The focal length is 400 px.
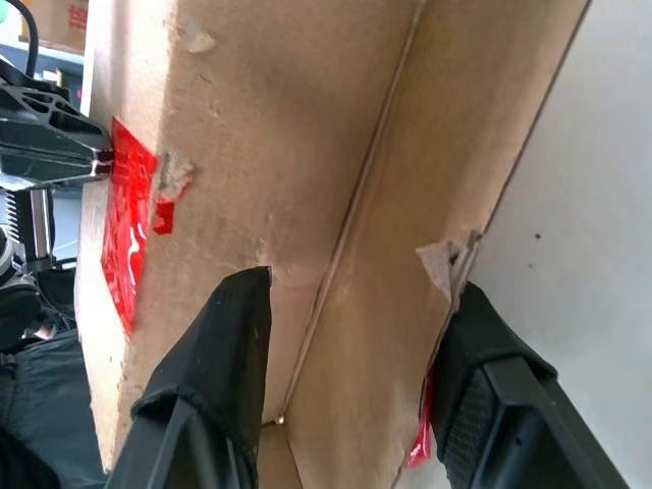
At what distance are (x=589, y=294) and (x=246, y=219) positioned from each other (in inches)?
3.32

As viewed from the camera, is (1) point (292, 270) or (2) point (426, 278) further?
(1) point (292, 270)

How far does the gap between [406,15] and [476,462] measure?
3.67 inches

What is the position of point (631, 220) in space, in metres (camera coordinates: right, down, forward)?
(0.070, -0.005, 0.089)

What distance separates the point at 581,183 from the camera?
0.322 feet

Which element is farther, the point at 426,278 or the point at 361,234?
the point at 361,234

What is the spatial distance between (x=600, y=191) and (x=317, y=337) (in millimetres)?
85

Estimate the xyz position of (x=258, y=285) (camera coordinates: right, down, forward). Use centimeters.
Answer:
(-1.2, 0.8, 7.9)

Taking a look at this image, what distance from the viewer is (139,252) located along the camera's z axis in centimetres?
9.2

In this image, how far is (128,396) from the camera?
0.107 m

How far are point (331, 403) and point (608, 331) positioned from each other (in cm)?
7.1

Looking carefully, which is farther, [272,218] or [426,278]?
[272,218]

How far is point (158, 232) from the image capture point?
88 mm

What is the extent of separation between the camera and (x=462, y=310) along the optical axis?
6.6 cm

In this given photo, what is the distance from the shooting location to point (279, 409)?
5.50 inches

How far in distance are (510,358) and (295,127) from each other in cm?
6.3

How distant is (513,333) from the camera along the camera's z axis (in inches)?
2.56

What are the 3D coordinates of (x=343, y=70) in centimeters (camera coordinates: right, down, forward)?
(0.6, -3.9, 9.1)

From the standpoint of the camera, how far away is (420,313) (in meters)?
0.071

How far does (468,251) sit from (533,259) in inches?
2.16

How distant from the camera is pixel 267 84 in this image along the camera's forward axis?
0.082m
